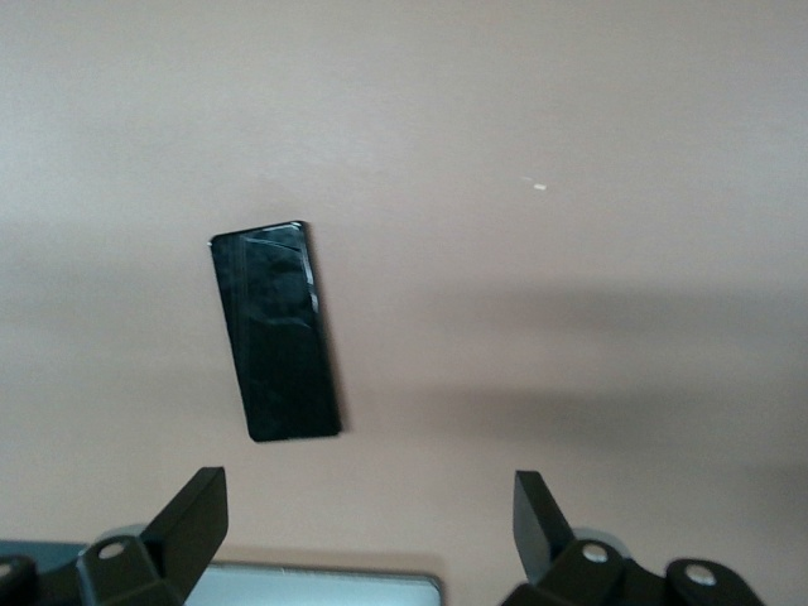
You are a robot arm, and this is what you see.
To aim at the glossy black slab phone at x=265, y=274, where should the TCP go, across and up or down? 8.9 cm to the left; 6.0 cm up.
What is the projected distance from the fingertips to the glossy black slab phone along the approach direction? 19.6 cm.
